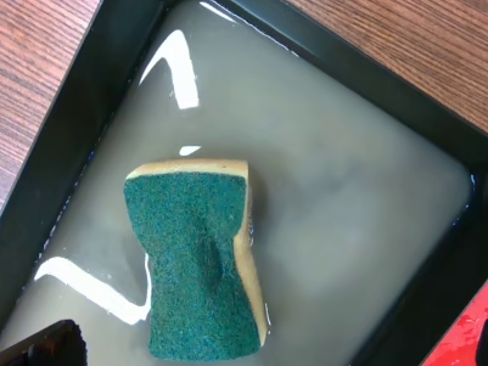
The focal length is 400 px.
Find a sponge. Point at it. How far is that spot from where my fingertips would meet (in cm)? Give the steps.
Where the fingertips would meet: at (278, 341), depth ≈ 9.5 cm
Sponge: at (188, 195), depth ≈ 17.1 cm
Ahead = object depth - fingertip depth = 17.1 - 9.5 = 7.6 cm
Right of the fingertips ≈ -4.0 cm
Down from the fingertips ≈ -3.7 cm
Distance = √(ahead² + right² + down²) = √(7.6² + (-4.0)² + (-3.7)²) = 9.4 cm
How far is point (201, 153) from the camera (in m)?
0.20
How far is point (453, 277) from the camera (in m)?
0.18
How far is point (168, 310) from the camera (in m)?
0.18
